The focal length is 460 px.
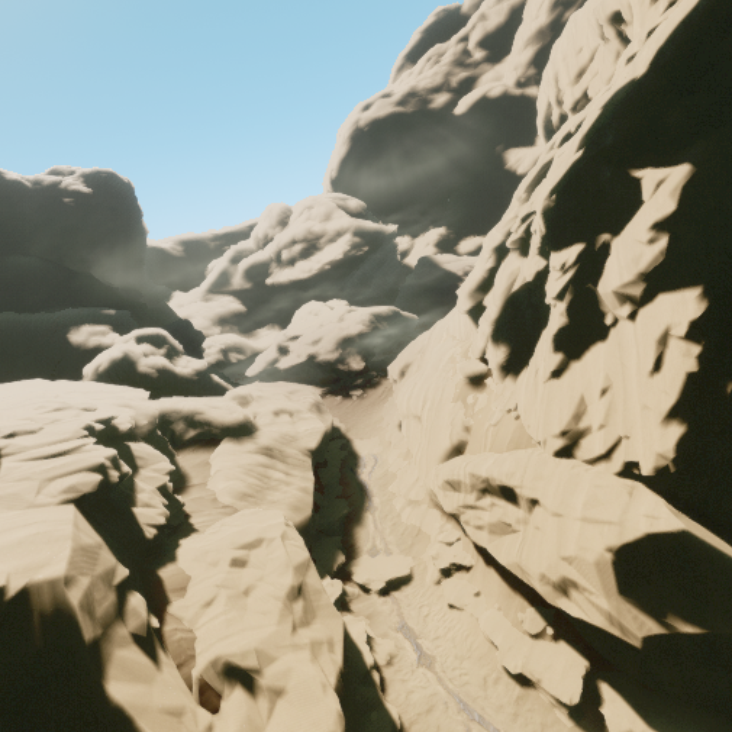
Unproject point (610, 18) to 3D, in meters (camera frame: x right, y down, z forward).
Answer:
(13.97, -19.91, 25.50)

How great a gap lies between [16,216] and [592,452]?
209 feet

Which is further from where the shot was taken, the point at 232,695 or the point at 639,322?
the point at 639,322

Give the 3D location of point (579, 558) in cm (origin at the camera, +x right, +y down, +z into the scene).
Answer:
(611, 548, 1419)

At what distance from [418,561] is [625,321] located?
45.0 feet

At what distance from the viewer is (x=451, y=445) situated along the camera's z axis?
2378cm

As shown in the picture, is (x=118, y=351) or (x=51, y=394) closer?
(x=51, y=394)

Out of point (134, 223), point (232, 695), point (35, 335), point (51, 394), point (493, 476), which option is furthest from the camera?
point (134, 223)

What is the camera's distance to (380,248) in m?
74.5

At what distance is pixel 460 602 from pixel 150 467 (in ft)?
44.5

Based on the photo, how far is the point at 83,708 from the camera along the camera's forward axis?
10192 millimetres

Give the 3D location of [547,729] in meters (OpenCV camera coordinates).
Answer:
(5.04, 10.11, 14.16)

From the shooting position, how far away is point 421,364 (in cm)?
3330

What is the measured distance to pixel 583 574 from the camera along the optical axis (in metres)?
14.1

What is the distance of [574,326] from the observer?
17.6m

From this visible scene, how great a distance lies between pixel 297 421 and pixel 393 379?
9.43m

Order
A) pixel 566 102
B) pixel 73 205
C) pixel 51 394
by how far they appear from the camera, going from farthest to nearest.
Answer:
pixel 73 205 → pixel 566 102 → pixel 51 394

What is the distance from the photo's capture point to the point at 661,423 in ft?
44.2

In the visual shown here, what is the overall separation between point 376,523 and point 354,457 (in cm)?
759

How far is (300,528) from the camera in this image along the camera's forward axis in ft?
73.2

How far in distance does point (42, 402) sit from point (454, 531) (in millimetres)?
18738

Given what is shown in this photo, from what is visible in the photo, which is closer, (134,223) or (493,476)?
(493,476)

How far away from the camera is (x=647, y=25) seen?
19.6 meters
